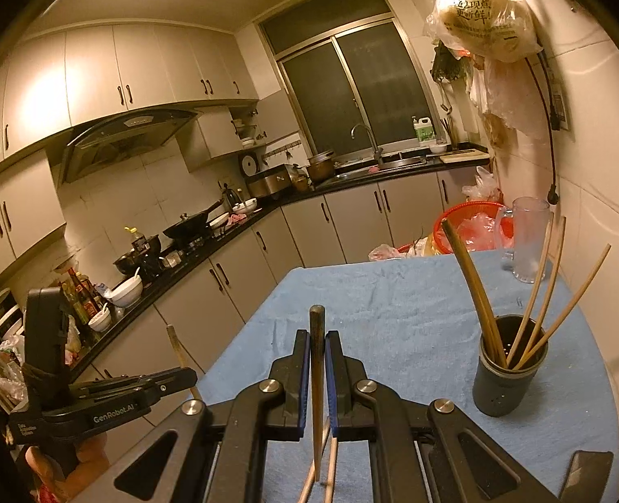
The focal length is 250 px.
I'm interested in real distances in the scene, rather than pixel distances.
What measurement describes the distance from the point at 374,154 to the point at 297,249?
3.013 feet

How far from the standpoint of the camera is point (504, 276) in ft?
1.284

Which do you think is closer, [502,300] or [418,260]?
[502,300]

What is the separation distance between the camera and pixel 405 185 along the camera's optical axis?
1363mm

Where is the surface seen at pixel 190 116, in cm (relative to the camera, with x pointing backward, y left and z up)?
(-123.1, 71.0, 82.8)

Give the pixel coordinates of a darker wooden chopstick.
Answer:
(317, 391)

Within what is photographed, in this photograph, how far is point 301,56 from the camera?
1715 mm

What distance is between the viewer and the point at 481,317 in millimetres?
198

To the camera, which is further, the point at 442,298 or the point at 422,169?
the point at 422,169

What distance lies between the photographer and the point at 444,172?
1221 millimetres

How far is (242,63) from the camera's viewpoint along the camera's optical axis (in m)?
1.780

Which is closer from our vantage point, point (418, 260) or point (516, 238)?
point (516, 238)

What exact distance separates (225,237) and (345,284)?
933 millimetres

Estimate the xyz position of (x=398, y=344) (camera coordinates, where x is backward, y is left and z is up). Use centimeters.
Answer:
(-36.2, -14.1, -14.5)

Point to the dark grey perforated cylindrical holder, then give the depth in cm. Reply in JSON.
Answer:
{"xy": [507, 375], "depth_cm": 15.7}

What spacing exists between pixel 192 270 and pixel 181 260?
0.099 m

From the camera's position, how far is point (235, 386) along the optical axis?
0.384 metres

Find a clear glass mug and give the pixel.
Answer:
(526, 240)

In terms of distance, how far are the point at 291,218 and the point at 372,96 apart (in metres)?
1.209

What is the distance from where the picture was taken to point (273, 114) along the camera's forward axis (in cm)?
198.8
